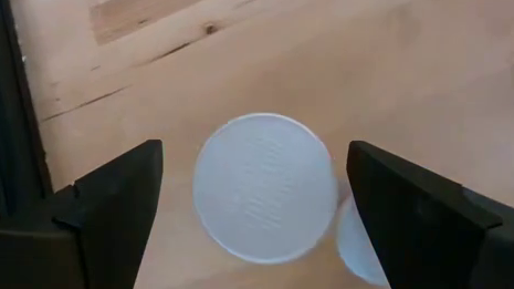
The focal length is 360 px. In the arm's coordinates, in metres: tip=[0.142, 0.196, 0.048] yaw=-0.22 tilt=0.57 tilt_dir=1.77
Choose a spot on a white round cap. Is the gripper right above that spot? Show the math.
White round cap: pixel (265, 187)
Spot straight below the gripper: (263, 158)
Error right in the image ≈ 0.002 m
Error up in the image ≈ -0.008 m
Image right, in the arm's axes = (cos(yaw), sin(yaw)) = (cos(-0.22), sin(-0.22)) = (0.976, -0.218)
Image up, in the arm's axes = (-sin(yaw), cos(yaw)) = (0.218, 0.976)
Move = error right × image right + error up × image up = 0.002 × (0.976, -0.218) + (-0.008) × (0.218, 0.976) = (0.000, -0.008) m
New position = tip + move = (0.142, 0.196) + (0.000, -0.008) = (0.142, 0.188) m
Length of the move = √(0.000² + (-0.008)²) = 0.008 m
Lined up (within 0.02 m)? 0.008 < 0.02, so yes
